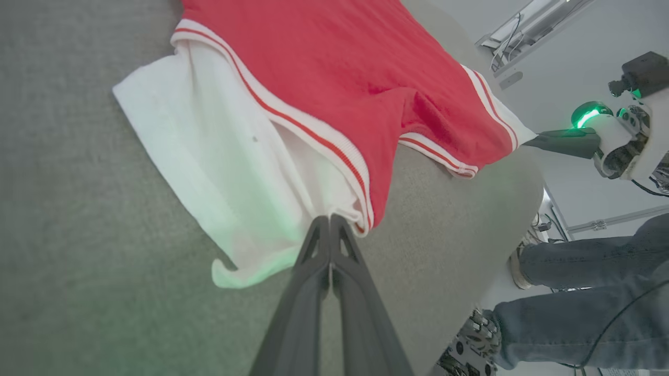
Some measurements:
(1) Between the surface at x=197, y=120 and the surface at x=265, y=76, how much farther out is the latter? Use a full sentence.
Solution: The extra depth of the surface at x=265, y=76 over the surface at x=197, y=120 is 2.3cm.
(2) Farther one, the surface at x=83, y=245 or the surface at x=554, y=304? Use a full sentence.
Solution: As for the surface at x=83, y=245 and the surface at x=554, y=304, the farther away is the surface at x=554, y=304.
(3) Determine whether the surface at x=481, y=140 is positioned farther from the camera than the surface at x=145, y=347.
Solution: Yep
